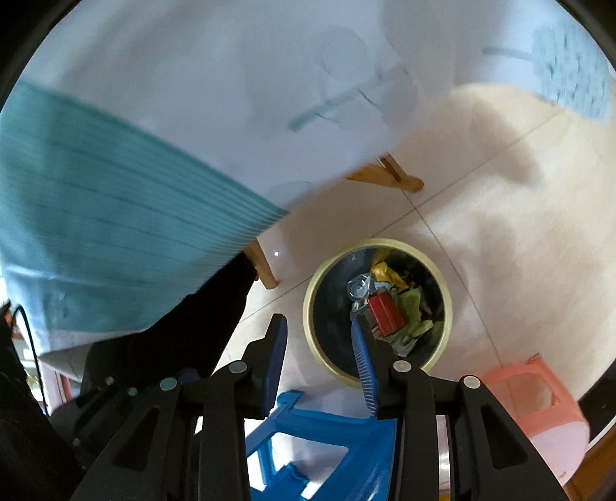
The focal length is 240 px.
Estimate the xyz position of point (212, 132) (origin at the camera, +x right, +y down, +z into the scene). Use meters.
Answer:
(-0.045, -0.056, 0.082)

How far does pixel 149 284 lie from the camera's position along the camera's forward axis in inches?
6.07

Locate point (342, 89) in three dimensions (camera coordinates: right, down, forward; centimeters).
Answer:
(1.1, -7.8, 8.5)

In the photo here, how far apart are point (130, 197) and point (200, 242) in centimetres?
6.6

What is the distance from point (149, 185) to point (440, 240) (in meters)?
0.711

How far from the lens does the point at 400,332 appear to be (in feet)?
1.787

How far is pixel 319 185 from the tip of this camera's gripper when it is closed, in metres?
0.091

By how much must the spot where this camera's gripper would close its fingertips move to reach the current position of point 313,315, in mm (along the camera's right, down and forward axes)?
(-11, 66, 349)

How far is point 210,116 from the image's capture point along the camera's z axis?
75mm

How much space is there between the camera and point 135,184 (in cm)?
8.1

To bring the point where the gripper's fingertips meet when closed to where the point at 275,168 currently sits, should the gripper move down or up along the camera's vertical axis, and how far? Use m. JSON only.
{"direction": "up", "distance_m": 0.089}

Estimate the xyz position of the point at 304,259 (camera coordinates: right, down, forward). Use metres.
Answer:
(-0.046, -0.020, 0.826)

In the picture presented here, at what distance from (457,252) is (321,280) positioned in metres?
0.433

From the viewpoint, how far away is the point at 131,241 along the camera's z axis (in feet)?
0.355

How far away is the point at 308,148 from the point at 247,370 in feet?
0.355

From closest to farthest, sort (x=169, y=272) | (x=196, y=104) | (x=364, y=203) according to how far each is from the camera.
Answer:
(x=196, y=104)
(x=169, y=272)
(x=364, y=203)

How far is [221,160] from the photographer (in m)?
0.099

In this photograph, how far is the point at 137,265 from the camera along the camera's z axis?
0.419 feet

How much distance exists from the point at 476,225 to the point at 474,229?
1.6 cm

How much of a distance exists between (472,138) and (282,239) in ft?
2.613

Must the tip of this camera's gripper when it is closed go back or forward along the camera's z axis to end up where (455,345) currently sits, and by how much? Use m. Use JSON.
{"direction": "forward", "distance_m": 0.454}

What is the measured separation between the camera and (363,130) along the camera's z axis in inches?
4.47

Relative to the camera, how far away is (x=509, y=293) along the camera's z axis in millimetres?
525

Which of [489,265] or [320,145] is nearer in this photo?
[320,145]

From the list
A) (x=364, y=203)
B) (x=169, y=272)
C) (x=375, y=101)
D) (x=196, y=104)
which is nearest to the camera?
(x=196, y=104)

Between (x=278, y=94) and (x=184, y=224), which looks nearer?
(x=278, y=94)
